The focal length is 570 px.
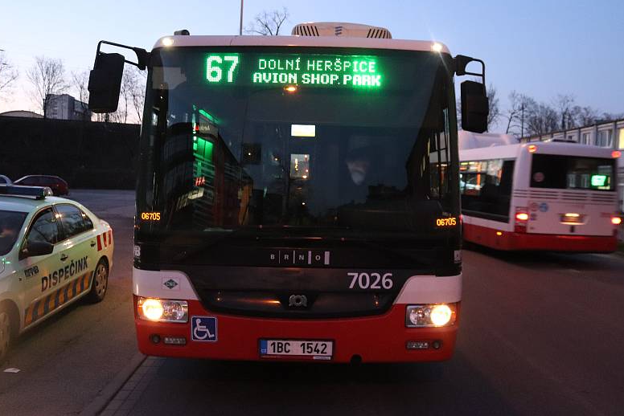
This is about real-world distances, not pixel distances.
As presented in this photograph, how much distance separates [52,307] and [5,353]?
46.4 inches

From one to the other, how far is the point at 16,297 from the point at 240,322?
272 centimetres

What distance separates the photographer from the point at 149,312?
14.7 ft

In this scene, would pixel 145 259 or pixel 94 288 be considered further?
pixel 94 288

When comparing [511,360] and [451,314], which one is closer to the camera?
[451,314]

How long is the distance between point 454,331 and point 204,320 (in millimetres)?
1973

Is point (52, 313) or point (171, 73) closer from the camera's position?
point (171, 73)

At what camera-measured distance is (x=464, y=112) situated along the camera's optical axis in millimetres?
4885

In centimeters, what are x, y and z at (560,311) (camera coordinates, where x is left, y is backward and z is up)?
(-384, -885, -160)

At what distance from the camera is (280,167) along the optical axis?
174 inches

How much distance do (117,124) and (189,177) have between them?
77.6m

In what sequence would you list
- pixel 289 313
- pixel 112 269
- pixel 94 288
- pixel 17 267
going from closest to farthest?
pixel 289 313 < pixel 17 267 < pixel 94 288 < pixel 112 269

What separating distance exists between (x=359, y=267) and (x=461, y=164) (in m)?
14.6

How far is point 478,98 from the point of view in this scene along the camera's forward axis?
4.83 meters

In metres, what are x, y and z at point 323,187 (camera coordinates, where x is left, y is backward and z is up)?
(-0.09, -4.44, 0.16)

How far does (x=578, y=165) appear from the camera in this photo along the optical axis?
546 inches

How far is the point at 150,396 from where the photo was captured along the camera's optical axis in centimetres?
474

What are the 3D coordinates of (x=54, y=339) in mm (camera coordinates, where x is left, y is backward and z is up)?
(2920, -6501, -1490)

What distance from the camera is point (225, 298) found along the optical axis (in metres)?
4.42

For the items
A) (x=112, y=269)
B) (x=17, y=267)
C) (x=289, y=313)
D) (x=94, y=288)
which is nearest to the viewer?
(x=289, y=313)

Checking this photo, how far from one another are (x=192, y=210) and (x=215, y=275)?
0.54 meters

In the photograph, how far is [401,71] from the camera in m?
4.59

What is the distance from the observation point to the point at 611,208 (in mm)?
13735
